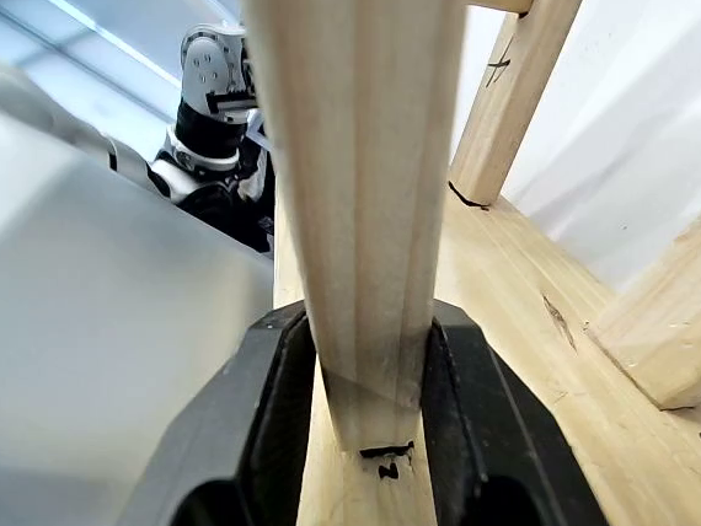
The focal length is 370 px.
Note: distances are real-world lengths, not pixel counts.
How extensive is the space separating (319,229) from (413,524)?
7.9 centimetres

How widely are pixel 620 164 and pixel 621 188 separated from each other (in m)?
0.02

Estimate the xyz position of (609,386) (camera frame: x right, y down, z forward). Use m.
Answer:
(0.093, 0.044, 0.130)

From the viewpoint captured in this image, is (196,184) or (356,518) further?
(196,184)

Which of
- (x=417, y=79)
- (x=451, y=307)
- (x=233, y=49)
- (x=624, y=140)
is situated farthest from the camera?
(x=233, y=49)

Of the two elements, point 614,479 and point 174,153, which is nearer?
point 614,479

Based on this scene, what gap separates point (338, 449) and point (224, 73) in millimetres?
306

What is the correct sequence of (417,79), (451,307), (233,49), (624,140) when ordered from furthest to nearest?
(233,49), (624,140), (451,307), (417,79)

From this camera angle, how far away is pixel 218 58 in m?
0.30

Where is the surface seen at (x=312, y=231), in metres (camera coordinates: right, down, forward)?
(-0.006, -0.005, 0.061)

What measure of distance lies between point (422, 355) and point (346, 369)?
0.054 feet

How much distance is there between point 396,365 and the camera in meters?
0.08

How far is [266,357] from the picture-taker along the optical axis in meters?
0.07

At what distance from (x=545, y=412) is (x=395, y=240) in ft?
0.12

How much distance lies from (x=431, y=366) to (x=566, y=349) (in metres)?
0.10

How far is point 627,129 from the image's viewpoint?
221 mm

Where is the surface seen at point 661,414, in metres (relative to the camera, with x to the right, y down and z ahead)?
(0.105, 0.052, 0.121)

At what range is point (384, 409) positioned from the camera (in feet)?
0.29

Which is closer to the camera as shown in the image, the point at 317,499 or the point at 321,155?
the point at 321,155

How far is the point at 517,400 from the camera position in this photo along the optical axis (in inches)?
2.32

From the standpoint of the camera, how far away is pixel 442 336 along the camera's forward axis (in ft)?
0.23

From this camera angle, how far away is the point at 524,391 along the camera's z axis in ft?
0.20

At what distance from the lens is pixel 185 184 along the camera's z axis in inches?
15.05
